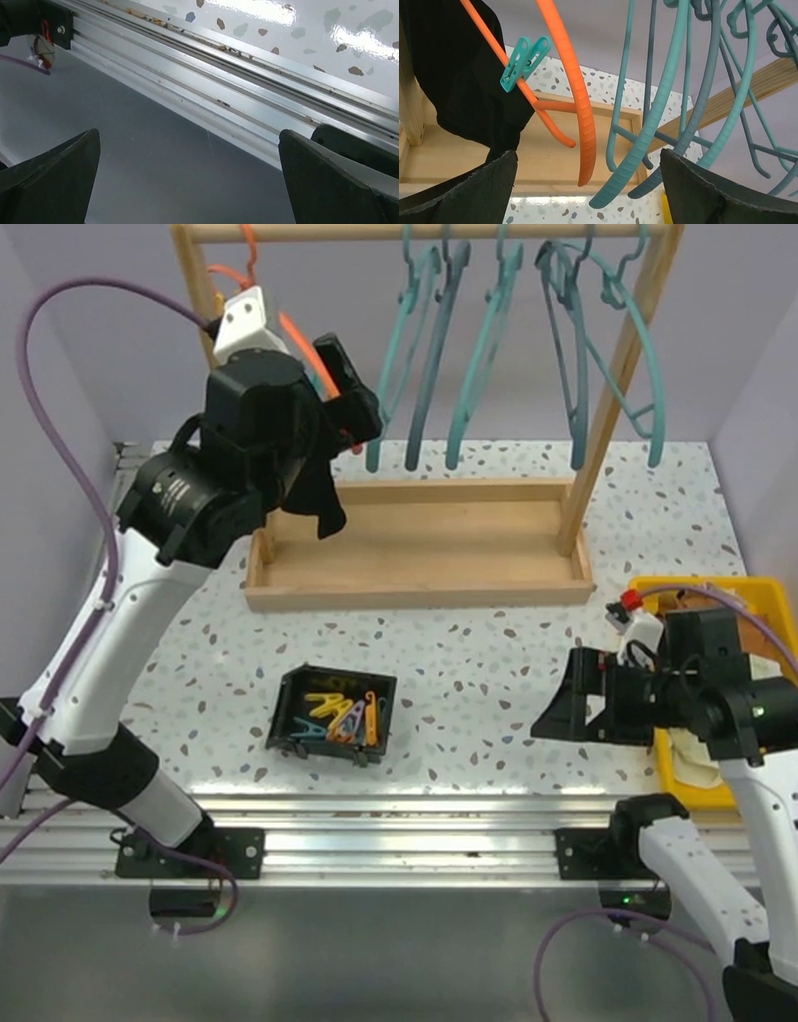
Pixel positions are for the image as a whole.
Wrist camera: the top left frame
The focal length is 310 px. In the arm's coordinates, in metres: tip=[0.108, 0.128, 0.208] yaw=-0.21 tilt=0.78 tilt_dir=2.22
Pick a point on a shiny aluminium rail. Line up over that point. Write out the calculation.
Shiny aluminium rail: pixel (249, 99)
Where the gripper would land: (315, 48)
Gap right in the image ≈ -0.066 m
Gap up in the image ≈ -0.069 m
Image right, in the arm's axes = (cos(yaw), sin(yaw)) = (cos(-0.21), sin(-0.21)) = (0.978, -0.208)
Image up, in the arm's axes = (-sin(yaw), cos(yaw)) = (0.208, 0.978)
Move = gap right × image right + gap up × image up = -0.066 × (0.978, -0.208) + (-0.069) × (0.208, 0.978) = (-0.079, -0.054) m
Target = tip + move = (0.108, 0.128) + (-0.079, -0.054) = (0.029, 0.074) m
Length of the move = √((-0.079)² + (-0.054)²) = 0.096 m
Lined up to begin with (within 0.02 m)? 0.096 ≥ 0.02, so no
